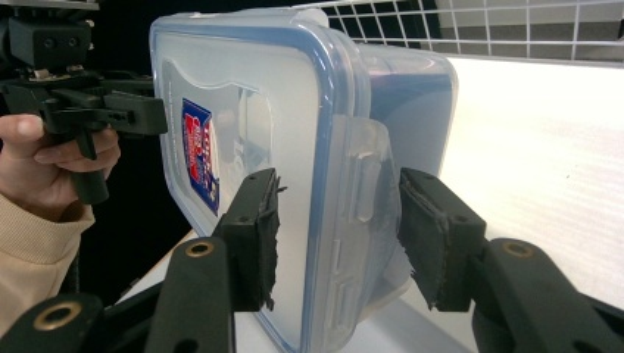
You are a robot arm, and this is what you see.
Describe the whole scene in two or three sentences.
A clear plastic food container with a bluish tint sits between the two black jaws of a gripper, above a pale surface. On the left, a hand in a beige sleeve holds another black gripper device against a dark background. White wire mesh runs along the top right.
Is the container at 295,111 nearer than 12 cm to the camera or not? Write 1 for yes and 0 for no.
1
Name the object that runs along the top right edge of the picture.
It is a white wire grid.
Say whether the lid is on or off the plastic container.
The lid is on the container.
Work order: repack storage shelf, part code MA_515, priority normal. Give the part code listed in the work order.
The part code is MA_515.
